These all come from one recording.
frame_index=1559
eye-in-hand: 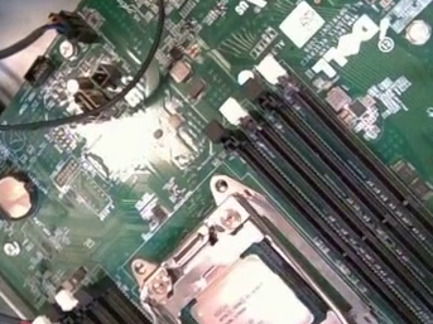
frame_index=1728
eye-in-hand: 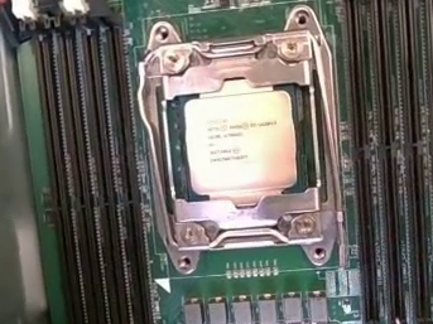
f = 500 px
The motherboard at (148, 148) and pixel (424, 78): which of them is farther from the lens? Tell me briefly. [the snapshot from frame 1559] The more distant is the motherboard at (148, 148).
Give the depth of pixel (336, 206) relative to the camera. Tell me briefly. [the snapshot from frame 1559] 190 mm from the camera.
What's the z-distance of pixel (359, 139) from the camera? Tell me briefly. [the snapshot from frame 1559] I'd estimate 187 mm.
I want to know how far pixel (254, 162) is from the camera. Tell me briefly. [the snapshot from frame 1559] It's about 197 mm away.
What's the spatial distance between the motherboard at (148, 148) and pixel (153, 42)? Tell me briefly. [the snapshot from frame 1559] Roughly 43 mm.
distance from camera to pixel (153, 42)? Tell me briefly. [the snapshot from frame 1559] Around 208 mm.
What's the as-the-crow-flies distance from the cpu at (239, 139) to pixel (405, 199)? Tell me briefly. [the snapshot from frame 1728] My estimate is 70 mm.
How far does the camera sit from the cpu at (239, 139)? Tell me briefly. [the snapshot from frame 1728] About 196 mm from the camera.
